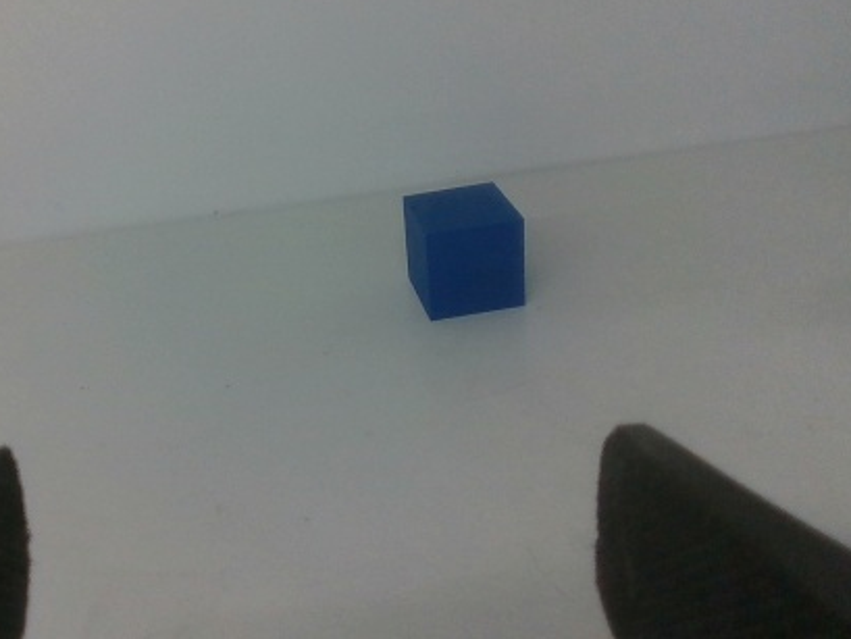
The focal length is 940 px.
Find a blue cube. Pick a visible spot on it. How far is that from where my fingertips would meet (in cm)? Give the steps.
Where the fingertips would meet: pixel (329, 495), depth ≈ 11.9 cm
Blue cube: pixel (462, 221), depth ≈ 47.2 cm
Forward = object depth − fingertip depth = 47.2 − 11.9 = 35.3 cm
Right of the fingertips ≈ 7.8 cm
Down from the fingertips ≈ -5.2 cm
Total distance = √(forward² + right² + down²) = √(35.3² + 7.8² + (-5.2)²) = 36.5 cm
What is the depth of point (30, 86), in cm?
61.4
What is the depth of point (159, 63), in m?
0.61
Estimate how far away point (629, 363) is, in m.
0.44
